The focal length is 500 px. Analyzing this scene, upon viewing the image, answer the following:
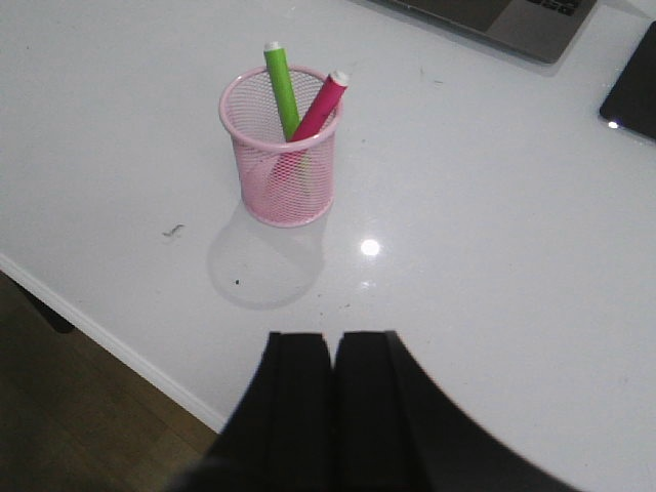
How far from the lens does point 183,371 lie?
13.92 inches

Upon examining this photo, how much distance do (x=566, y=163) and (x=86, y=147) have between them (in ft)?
1.457

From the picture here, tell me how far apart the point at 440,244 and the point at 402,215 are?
0.041m

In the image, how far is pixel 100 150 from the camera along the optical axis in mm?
471

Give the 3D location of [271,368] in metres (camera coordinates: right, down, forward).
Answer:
(-0.011, 0.027, 0.100)

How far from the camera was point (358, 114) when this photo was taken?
503 millimetres

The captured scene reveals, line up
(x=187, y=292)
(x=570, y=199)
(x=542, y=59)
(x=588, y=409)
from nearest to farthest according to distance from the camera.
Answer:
(x=588, y=409) < (x=187, y=292) < (x=570, y=199) < (x=542, y=59)

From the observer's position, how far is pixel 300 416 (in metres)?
0.086

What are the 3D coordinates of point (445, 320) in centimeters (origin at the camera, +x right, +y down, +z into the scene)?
(9.0, 6.4, 37.8)

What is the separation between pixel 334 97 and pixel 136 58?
29.7 cm

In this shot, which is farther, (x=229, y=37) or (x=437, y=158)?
(x=229, y=37)

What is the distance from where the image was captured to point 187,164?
1.517ft

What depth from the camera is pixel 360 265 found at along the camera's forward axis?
0.404 meters

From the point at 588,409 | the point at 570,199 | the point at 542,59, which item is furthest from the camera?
the point at 542,59

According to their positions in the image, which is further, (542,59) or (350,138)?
(542,59)

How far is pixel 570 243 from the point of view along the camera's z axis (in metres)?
0.419

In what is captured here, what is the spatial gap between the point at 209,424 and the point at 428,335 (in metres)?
0.165

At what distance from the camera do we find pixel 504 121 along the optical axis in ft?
1.640

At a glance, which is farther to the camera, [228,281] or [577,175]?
[577,175]

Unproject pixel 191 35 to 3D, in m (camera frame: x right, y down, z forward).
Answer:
(-0.150, -0.223, 0.571)

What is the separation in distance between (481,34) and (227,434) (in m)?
0.578

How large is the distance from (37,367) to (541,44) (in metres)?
1.184

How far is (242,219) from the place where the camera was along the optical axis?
428mm
